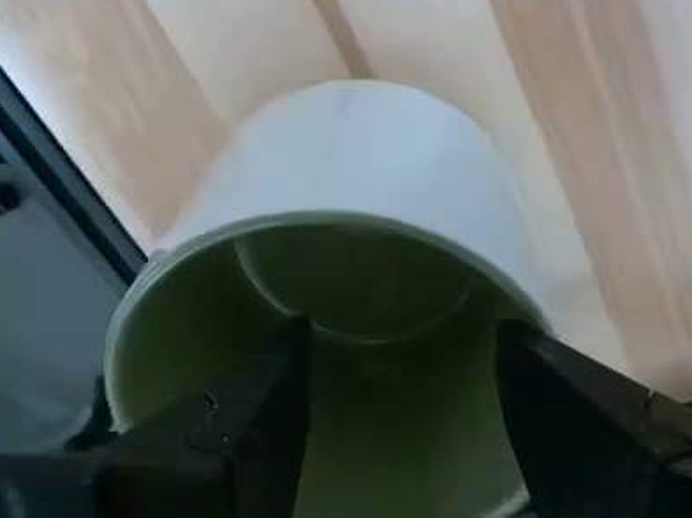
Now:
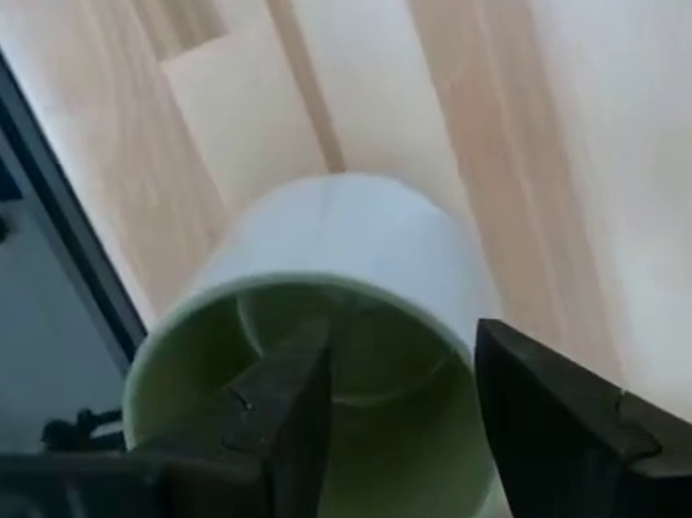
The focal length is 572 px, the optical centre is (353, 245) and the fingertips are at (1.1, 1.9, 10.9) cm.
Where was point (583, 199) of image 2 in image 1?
[658, 57]
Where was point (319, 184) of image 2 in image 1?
[323, 94]
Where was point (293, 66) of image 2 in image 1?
out of view
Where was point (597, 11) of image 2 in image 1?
out of view
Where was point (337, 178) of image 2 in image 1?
[344, 86]
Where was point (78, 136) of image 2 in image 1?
[34, 54]
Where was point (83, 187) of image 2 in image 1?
[57, 121]
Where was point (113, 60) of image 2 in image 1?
out of view
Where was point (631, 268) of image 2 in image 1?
out of view
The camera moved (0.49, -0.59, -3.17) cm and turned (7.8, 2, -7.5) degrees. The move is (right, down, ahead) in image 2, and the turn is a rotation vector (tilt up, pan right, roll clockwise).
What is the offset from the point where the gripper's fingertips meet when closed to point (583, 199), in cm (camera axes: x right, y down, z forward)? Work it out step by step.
Same point in image 1: (658, 57)
Lens distortion: small
With the camera's turn undone = (658, 57) rotated by (-7.8, -2, 7.5) degrees = (640, 180)
Shift in x = 640 - 583 = 57 px
Pixels from centre = 640 - 353 = 287 px
Depth = (focal length * move right - pixels from centre * move ahead) / shift = (572 * 0.49 - 287 * (-3.17)) / 57 = (280.28 - (-909.79)) / 57 = 1190.07 / 57 = 20.9 cm
Right of the camera = (x - centre x) * depth / focal length = (583 - 353) * 20.9 / 572 = 8.4 cm
Down from the camera = (y - centre y) * depth / focal length = (199 - 245) * 20.9 / 572 = -1.7 cm
From the fingertips = (right, down, depth) - fingertips = (8.4, -1.7, 20.9) - (1.1, 1.9, 10.9) = (7.3, -3.6, 10.0) cm
Between the fingers? no
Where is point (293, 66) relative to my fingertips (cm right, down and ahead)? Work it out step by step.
Same point in image 1: out of view, so can't triangulate
Depth by eye: about 19.6 cm
Right of the camera = (x - centre x) * depth / focal length = (293 - 353) * 19.6 / 572 = -2.1 cm
Down from the camera = (y - centre y) * depth / focal length = (66 - 245) * 19.6 / 572 = -6.1 cm
From the fingertips = (right, down, depth) - fingertips = (-2.1, -6.1, 19.6) - (1.1, 1.9, 10.9) = (-3.2, -8.0, 8.7) cm
Between the fingers? no
